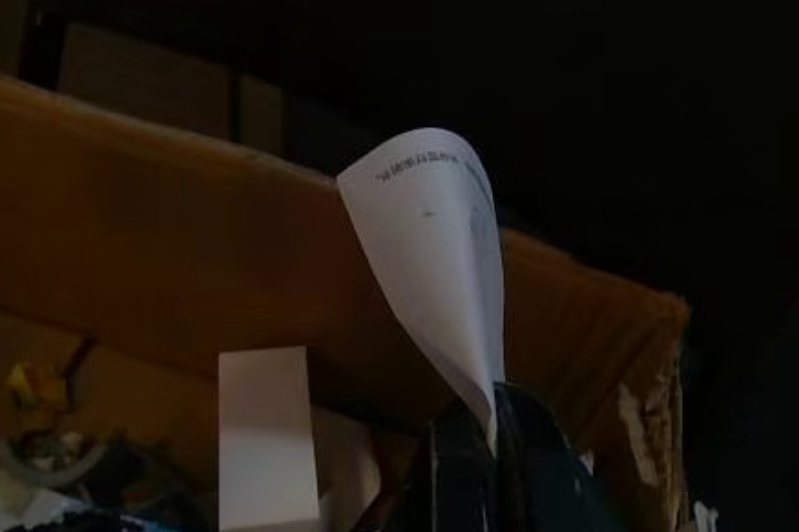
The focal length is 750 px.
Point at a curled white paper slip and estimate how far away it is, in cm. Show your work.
Location: (440, 245)
Edges: (395, 313), (502, 268)
Span in the image = √((502 - 395)² + (313 - 268)²) = 116 px
True span ≈ 1.6 cm
Distance = focal length · true span / span in the image = 750 · 1.6 / 116 = 10.3 cm
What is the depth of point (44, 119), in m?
0.289
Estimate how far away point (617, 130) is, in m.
0.301
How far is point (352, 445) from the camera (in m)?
0.391
